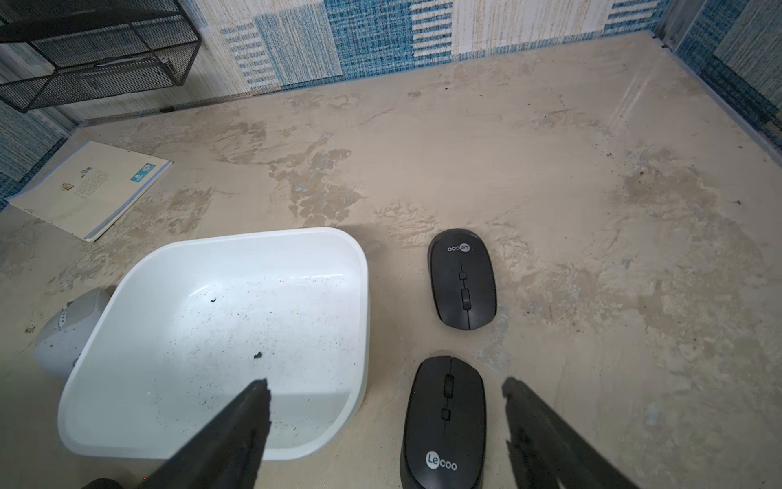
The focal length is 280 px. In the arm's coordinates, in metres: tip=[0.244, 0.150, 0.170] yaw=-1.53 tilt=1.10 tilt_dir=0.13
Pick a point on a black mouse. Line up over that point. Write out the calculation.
Black mouse: at (444, 422)
Where the gripper would land: (418, 429)
Gap right in the picture: about 0.019 m
Gap up in the picture: about 0.003 m
Picture right, in the arm's axes = (cos(yaw), sin(yaw)) = (cos(-1.53), sin(-1.53)) = (0.041, -0.999)
Picture up, in the arm's axes = (-sin(yaw), cos(yaw)) = (0.999, 0.041)
Move = gap right * picture right + gap up * picture up = 0.019 * (0.041, -0.999) + 0.003 * (0.999, 0.041) = (0.004, -0.019) m
Goal = tip + move = (0.244, 0.150) + (0.004, -0.019) = (0.248, 0.131) m
Length of the move = sqrt(0.004^2 + (-0.019)^2) = 0.019 m
Already lined up (within 0.02 m)? 0.019 < 0.02, so yes
